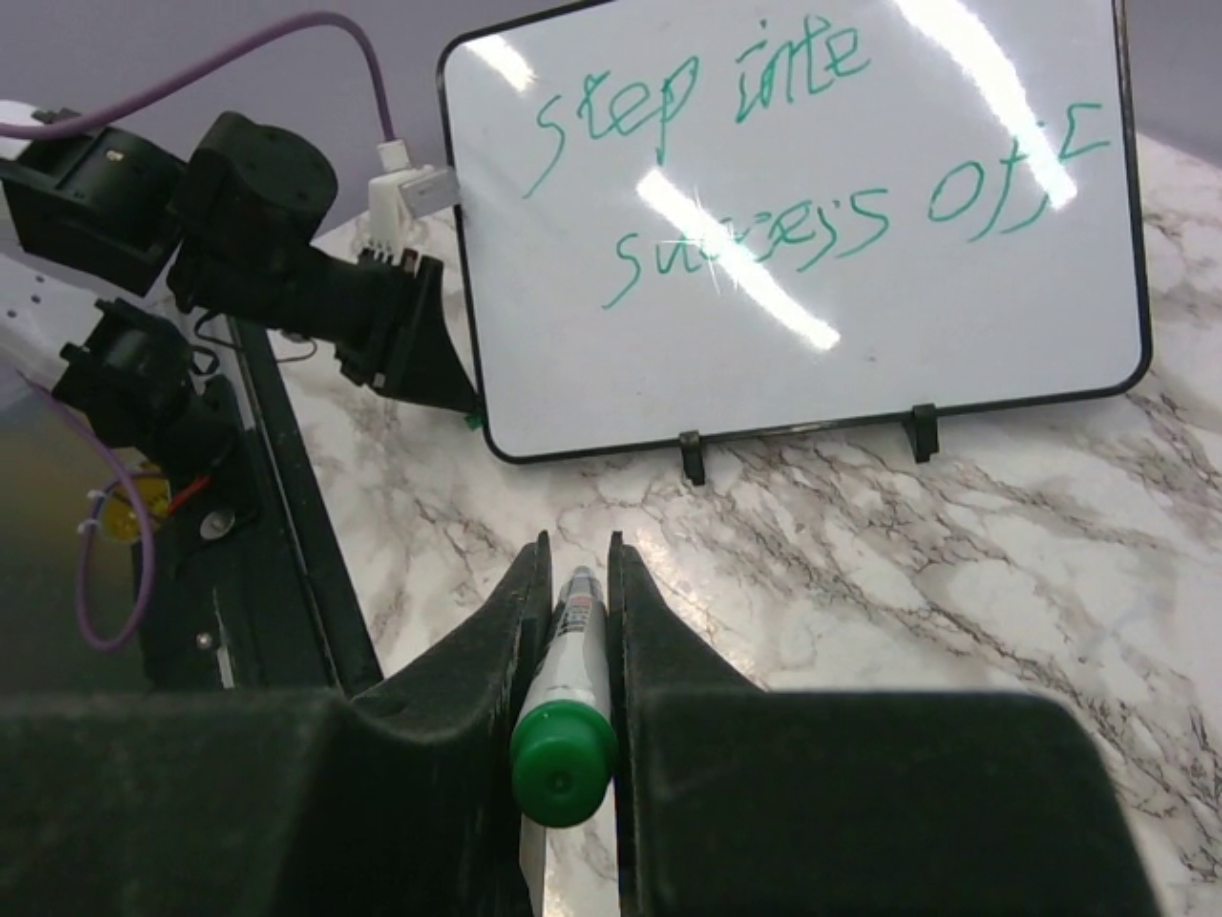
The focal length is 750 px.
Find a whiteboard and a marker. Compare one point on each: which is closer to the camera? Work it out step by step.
Whiteboard: pixel (766, 214), depth ~ 47.5 cm
Marker: pixel (562, 746), depth ~ 7.7 cm
Compare the depths: 7.7 < 47.5
Closer: marker
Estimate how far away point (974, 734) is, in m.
0.033
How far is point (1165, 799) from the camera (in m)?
0.341
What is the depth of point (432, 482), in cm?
57.3
